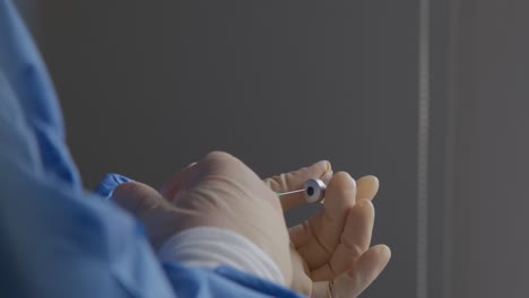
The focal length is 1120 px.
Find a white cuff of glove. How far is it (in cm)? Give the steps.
Position in the image: (219, 252)
Edges: (166, 240), (280, 271)
Apparent size = sqrt((280 - 166)^2 + (271 - 240)^2) = 118 px
Actual size ≈ 8.0 cm
Depth = focal length * actual size / apparent size = 1120 * 8.0 / 118 = 75.9 cm
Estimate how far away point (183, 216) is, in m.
0.781
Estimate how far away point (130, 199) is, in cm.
87.1
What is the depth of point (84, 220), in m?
0.608
